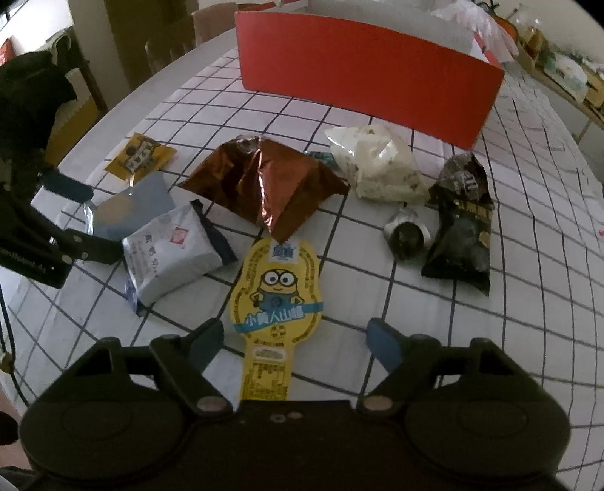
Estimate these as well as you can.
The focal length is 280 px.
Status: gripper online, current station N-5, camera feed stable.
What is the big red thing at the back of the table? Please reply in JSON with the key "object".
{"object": "box"}
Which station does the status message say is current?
The current station is N-5.
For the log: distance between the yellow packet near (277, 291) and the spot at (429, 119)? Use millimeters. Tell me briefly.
Just about 232 mm.
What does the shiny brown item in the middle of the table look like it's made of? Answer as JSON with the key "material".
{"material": "foil or metallic plastic film"}
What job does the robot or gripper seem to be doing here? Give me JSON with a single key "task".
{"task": "picking up or sorting small packets and wrappers on a table, possibly into a box"}
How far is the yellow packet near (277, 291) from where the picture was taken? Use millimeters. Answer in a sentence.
It's about 162 mm away.
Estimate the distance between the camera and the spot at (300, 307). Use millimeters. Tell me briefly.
Depth: 156 mm.
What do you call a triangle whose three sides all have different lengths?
A scalene triangle
